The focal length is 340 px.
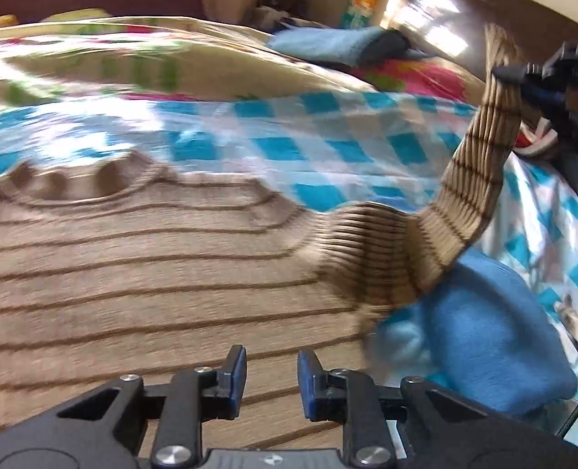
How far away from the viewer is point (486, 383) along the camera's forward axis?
0.624ft

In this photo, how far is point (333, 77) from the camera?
64.9cm

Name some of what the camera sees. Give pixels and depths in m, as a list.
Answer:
- checked blanket [316,142]: 0.446 m
- striped sweater [97,268]: 0.202 m
- blue cloth [493,328]: 0.220 m
- sleeve [470,177]: 0.245 m

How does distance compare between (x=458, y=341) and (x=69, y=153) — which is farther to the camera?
(x=69, y=153)

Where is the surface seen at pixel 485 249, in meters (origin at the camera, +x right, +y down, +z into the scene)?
(0.275, 0.014, 0.419)

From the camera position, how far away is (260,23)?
62.30 inches

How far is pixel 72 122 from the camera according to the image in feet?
1.065

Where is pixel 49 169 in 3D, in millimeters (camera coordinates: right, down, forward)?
(-215, -67, 251)

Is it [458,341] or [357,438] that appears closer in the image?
[357,438]

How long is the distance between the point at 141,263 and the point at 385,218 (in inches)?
7.13

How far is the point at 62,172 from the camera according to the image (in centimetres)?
25.2

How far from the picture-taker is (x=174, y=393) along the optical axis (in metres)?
0.080

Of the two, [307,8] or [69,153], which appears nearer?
[69,153]

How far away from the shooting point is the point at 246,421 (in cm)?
16.1

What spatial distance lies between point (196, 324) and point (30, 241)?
0.144m

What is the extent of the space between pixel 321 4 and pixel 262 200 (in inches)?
73.08

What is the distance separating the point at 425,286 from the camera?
248mm

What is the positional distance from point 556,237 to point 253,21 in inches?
69.90
